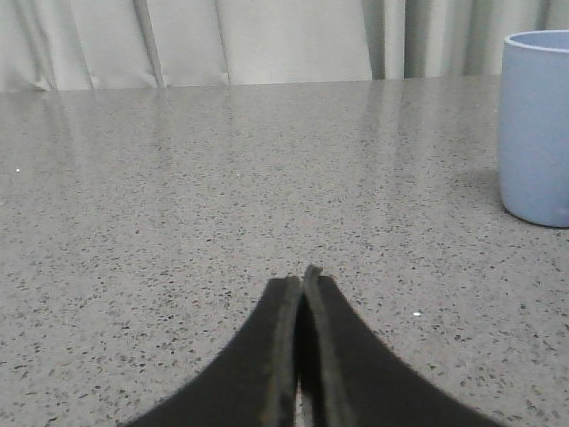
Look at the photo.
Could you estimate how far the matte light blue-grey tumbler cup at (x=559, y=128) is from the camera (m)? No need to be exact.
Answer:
Around 0.26 m.
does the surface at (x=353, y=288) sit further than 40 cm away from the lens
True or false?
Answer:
False
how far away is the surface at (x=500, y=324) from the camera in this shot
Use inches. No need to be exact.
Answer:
9 in, roughly.
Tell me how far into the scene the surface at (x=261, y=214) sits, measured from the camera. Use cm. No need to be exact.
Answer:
Roughly 32 cm from the viewpoint.
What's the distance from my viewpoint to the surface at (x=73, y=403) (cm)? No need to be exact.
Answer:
Depth: 19 cm.
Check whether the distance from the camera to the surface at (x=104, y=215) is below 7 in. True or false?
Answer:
False
